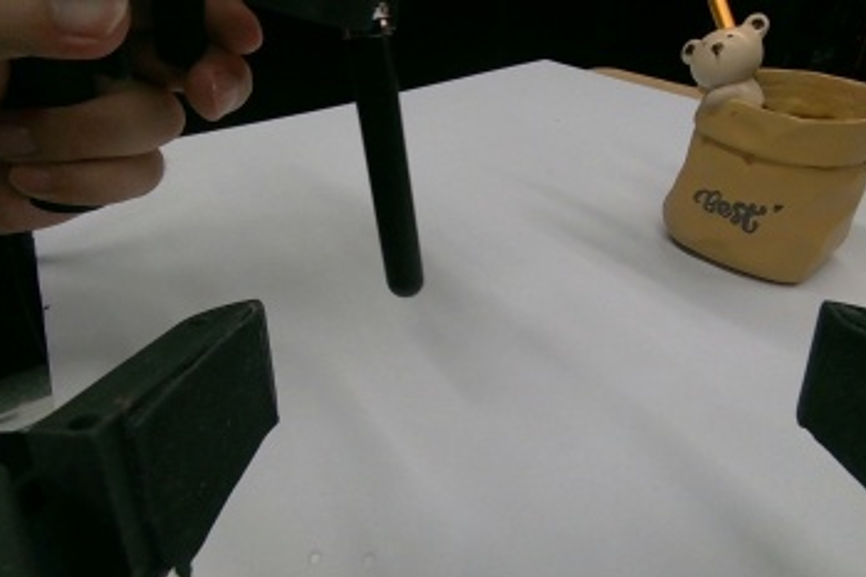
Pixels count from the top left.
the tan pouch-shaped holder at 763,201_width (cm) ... 7.3
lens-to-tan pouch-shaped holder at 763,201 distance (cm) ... 22.8
